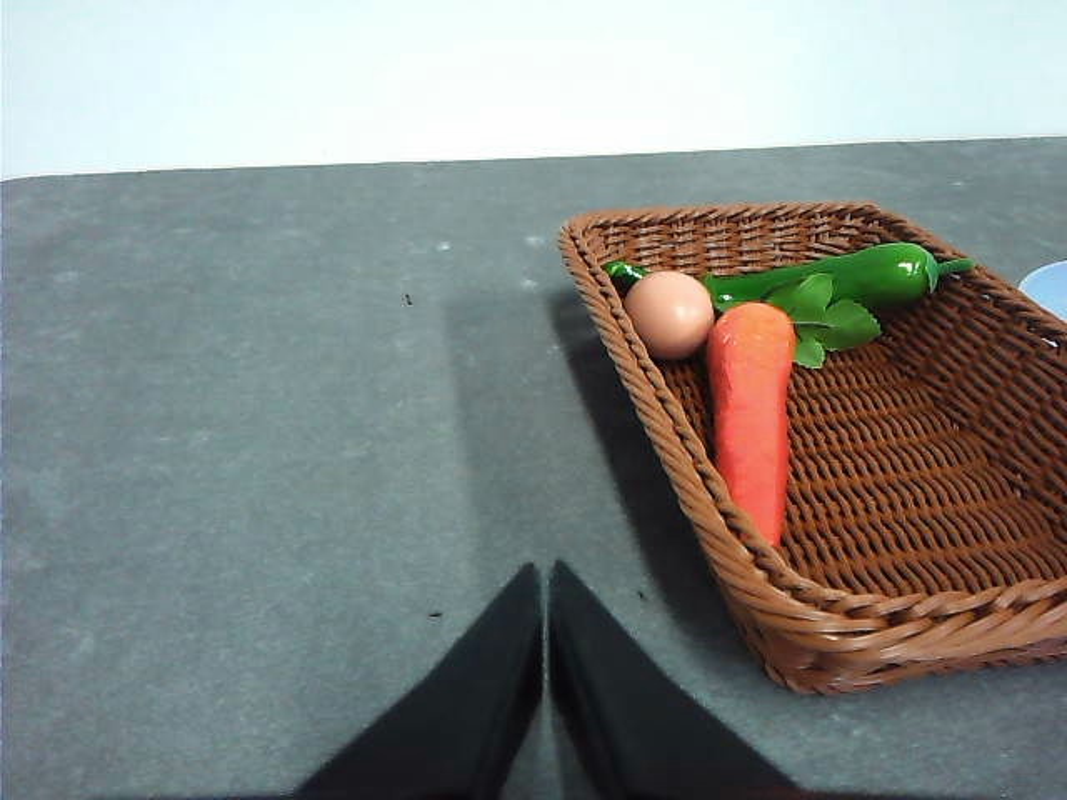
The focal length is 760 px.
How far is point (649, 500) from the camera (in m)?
0.316
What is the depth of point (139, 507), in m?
0.305
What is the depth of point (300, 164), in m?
0.676
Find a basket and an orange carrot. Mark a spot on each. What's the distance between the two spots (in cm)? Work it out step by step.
Basket: at (921, 559), depth ~ 27.4 cm
Orange carrot: at (751, 340), depth ~ 33.0 cm
Gap across the image ~ 9.5 cm
Depth gap = 33.0 - 27.4 = 5.6 cm
Total distance = sqrt(gap across the image**2 + depth gap**2) = sqrt(9.5**2 + 5.6**2) = 11.0 cm
